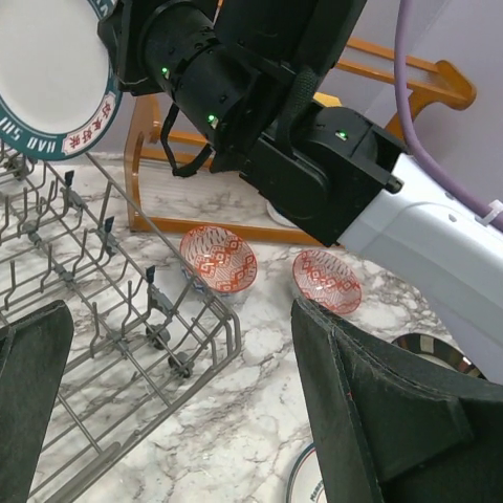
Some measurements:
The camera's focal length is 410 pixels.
Question: For the next grasp on the lettered plate located at (x=33, y=57), shift left or shift right?
Answer: left

Question: tcp to the lettered plate located at (x=33, y=57) along the approach axis, how far
(in centimetres) Just the number.
Answer: 35.3

